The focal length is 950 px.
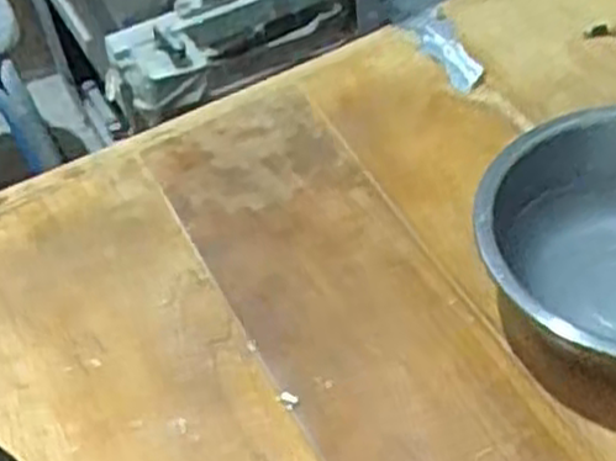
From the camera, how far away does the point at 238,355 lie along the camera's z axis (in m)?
0.649

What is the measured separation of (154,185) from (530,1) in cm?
35.6

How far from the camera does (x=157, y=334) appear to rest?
661mm

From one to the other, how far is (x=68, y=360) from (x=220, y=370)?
4.29 inches

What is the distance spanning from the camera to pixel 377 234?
711mm

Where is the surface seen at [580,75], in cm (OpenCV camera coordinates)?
(22.8, -12.9, 79.0)

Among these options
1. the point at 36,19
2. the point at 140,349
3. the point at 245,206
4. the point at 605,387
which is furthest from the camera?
the point at 36,19

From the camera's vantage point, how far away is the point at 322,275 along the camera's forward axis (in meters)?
0.691

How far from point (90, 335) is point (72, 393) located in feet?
0.139

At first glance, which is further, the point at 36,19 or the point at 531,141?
the point at 36,19

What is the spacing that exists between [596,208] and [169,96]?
0.693m

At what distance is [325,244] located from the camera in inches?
27.88

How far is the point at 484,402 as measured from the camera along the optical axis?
60.0cm

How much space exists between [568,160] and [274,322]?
0.753 feet

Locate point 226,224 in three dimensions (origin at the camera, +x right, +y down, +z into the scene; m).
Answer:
(-0.062, -0.004, 0.723)

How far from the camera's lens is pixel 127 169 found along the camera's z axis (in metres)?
0.762

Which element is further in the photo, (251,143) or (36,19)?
(36,19)

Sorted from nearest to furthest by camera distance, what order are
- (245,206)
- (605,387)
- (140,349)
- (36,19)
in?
(605,387) < (140,349) < (245,206) < (36,19)

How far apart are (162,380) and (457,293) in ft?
0.691

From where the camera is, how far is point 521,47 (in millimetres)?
796

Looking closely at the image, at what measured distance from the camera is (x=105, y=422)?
2.055 ft

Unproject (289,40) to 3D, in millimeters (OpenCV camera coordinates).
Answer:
(-27, -276, 1376)

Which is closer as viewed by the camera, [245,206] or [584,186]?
[584,186]
